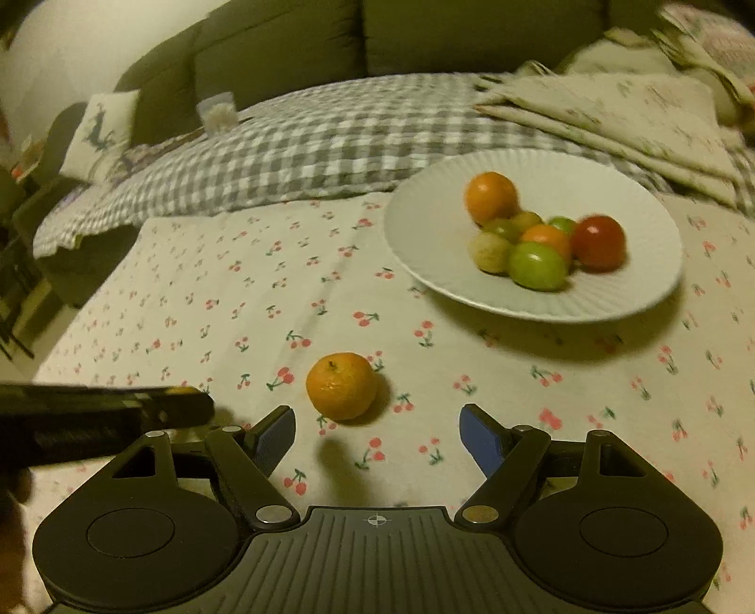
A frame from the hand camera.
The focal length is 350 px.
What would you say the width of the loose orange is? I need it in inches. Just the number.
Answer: 1.4
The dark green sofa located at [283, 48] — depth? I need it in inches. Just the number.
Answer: 27.0
